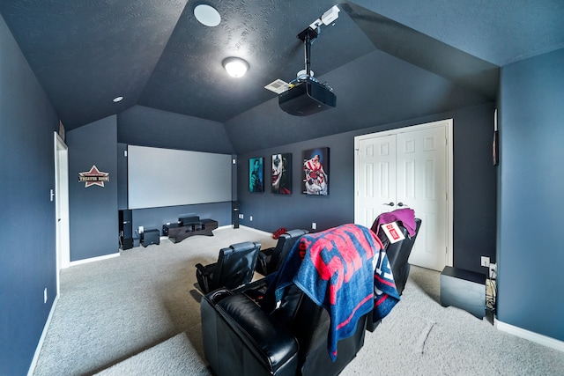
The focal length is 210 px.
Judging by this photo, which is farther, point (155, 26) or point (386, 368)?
point (155, 26)

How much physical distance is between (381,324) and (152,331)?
2.17 meters

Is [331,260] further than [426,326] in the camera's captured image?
No

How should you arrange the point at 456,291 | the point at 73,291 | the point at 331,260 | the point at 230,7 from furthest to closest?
the point at 73,291
the point at 456,291
the point at 230,7
the point at 331,260

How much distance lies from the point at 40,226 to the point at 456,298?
4.19m

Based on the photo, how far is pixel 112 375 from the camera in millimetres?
1469

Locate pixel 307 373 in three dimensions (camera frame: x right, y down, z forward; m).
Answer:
(0.13, 0.95, 1.07)

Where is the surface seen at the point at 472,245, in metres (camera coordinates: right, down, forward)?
(2.58, 0.78, 2.85)

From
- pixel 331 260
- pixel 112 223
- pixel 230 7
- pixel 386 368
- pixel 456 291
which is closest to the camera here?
pixel 331 260

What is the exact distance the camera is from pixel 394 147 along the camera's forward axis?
3.50 m

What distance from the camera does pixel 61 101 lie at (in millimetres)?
2475

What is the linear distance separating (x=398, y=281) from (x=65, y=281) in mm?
4453

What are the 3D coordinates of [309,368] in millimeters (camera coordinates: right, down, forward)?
(143, 931, 1086)

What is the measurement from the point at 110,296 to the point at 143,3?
10.2ft

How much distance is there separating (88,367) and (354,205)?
12.8ft

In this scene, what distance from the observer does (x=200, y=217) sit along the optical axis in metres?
5.99

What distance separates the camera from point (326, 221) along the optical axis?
14.8 feet

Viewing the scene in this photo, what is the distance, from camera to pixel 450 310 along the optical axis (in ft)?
7.27

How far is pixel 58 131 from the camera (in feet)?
9.38

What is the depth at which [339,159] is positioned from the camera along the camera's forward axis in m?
4.28

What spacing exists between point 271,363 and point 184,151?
18.2ft

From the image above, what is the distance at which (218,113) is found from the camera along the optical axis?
15.6 feet

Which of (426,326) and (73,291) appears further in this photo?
(73,291)
